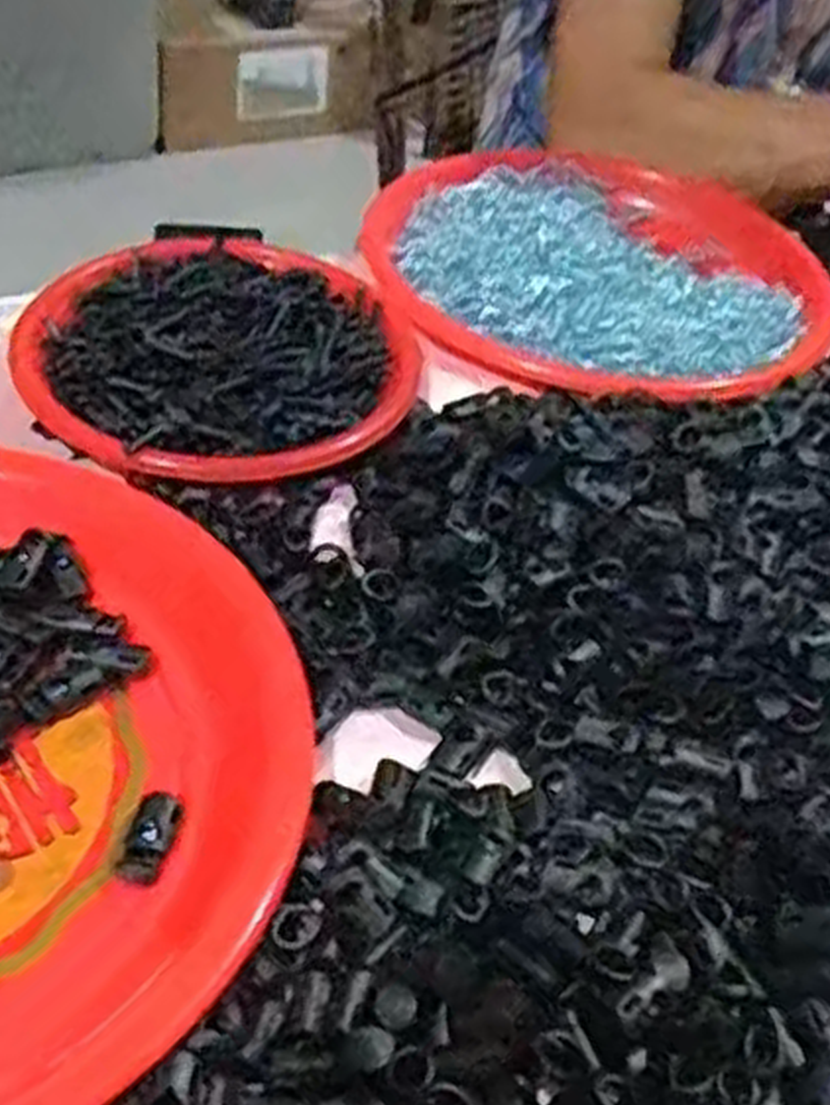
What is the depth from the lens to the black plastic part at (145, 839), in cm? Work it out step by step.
Edges: (168, 793), (130, 883)
Actual size across the view ≈ 2.8 cm
Size in pixels = √((168 - 130)² + (883 - 793)²) = 98 px
Focal length ≈ 1150 px
Depth = focal length · actual size / size in pixels = 1150 · 2.8 / 98 = 32.9 cm
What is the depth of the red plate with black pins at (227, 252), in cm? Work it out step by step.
Edges: (6, 360), (422, 360)
Actual size across the view ≈ 17.3 cm
Size in pixels = 422 - 6 = 416 px
Depth = focal length · actual size / size in pixels = 1150 · 17.3 / 416 = 47.8 cm
